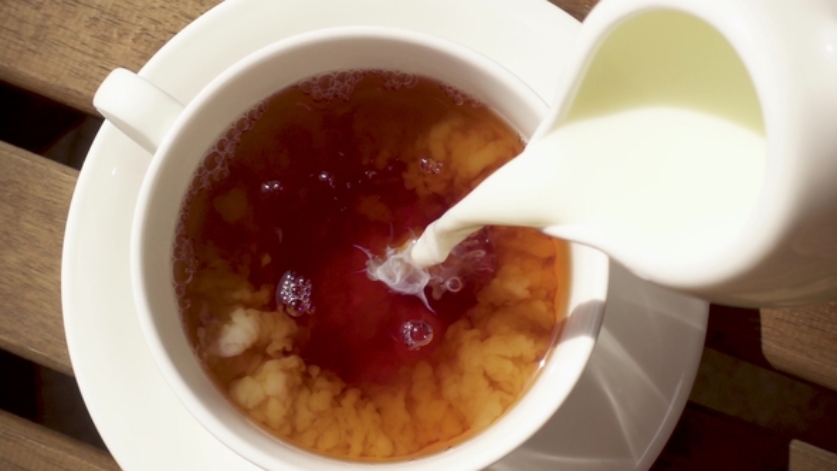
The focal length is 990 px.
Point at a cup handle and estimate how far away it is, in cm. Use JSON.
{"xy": [136, 108], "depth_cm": 19.5}
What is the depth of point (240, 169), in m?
0.234
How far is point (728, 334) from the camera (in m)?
0.246
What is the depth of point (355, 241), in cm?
24.7
